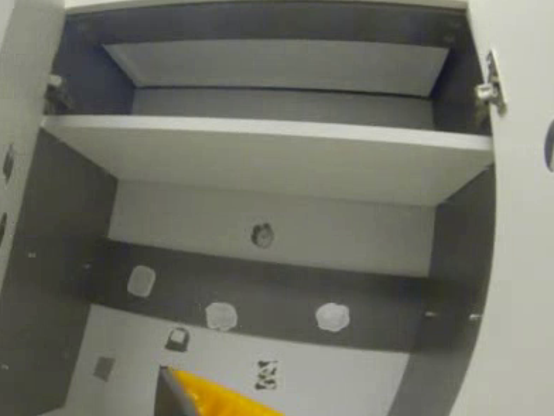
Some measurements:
The camera depth at point (125, 297) is 723 mm.
The z-distance from the camera to point (240, 215) is 743 mm.
Looking through the camera, point (142, 309) is about 719 mm away.
The camera is separated from point (134, 334) by 710 mm.
The image puts point (96, 203) at a depth of 673 mm.
The direct distance between point (142, 309) and point (134, 334) works out to 51 mm.
Seen from the camera, of point (54, 183) and point (345, 109) the further one is point (345, 109).
